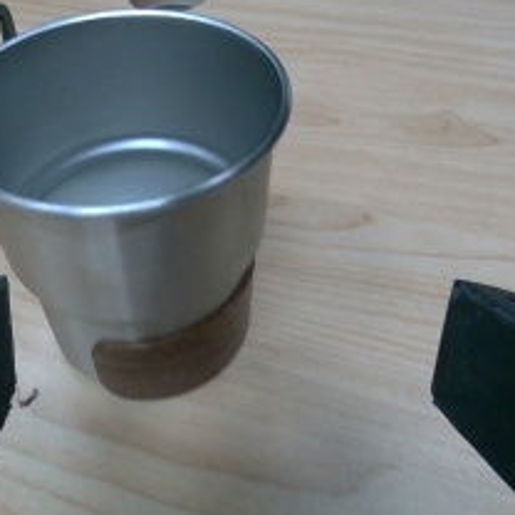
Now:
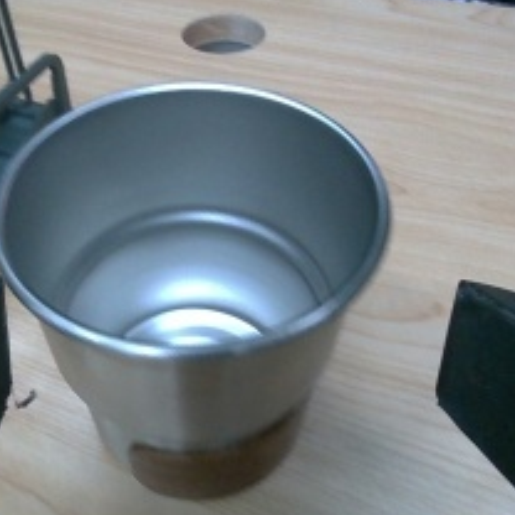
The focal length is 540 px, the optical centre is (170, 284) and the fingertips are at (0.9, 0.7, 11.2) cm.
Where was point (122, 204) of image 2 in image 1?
[69, 131]
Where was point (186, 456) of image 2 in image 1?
[143, 344]
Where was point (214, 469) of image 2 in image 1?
[170, 355]
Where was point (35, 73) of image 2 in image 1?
out of view
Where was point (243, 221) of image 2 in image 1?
[179, 144]
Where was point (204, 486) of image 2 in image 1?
[165, 378]
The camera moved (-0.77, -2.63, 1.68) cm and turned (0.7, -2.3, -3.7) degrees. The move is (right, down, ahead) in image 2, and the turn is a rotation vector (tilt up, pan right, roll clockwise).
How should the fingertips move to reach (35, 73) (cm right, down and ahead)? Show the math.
Match in image 1: out of view, so can't triangulate
Depth by eye ≈ 18.4 cm
Right of the camera = (x - centre x) × depth / focal length = (35 - 170) × 18.4 / 540 = -4.6 cm
Down from the camera = (y - centre y) × depth / focal length = (73 - 284) × 18.4 / 540 = -7.2 cm
Offset = (right, down, depth) - fingertips = (-4.6, -7.2, 18.4) - (0.9, 0.7, 11.2) = (-5.5, -7.9, 7.2) cm
Between the fingers? no
